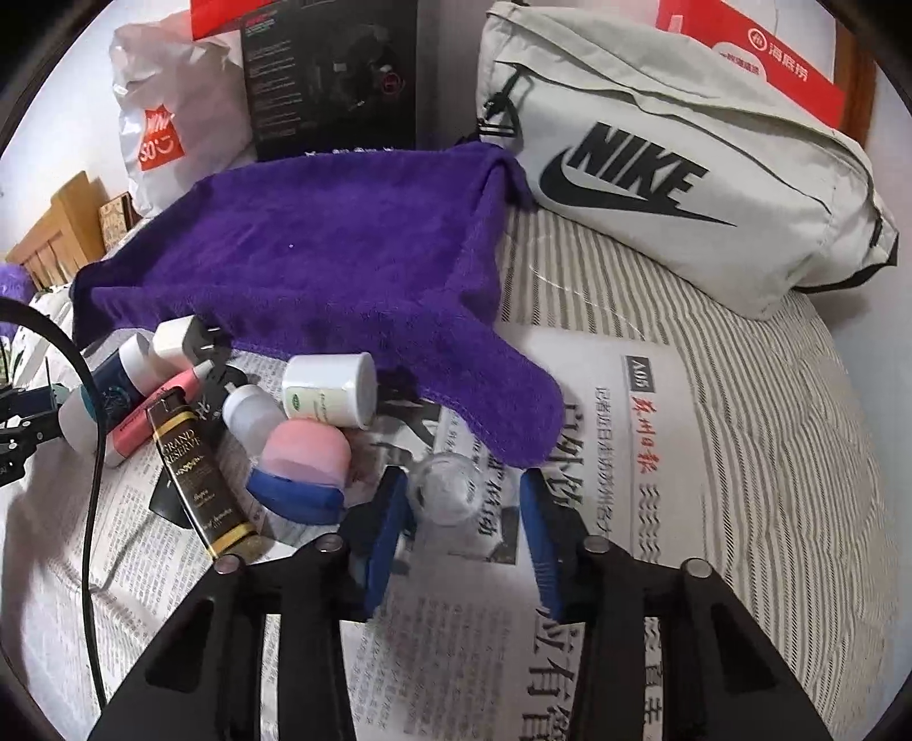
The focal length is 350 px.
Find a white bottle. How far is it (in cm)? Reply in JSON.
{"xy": [331, 388], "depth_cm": 11.9}
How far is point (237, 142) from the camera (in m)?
0.28
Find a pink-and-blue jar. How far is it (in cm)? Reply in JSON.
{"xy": [302, 462], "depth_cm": 11.1}
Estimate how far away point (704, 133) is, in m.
0.14
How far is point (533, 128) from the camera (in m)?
0.20
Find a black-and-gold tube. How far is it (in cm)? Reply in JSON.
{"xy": [200, 473], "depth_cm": 10.5}
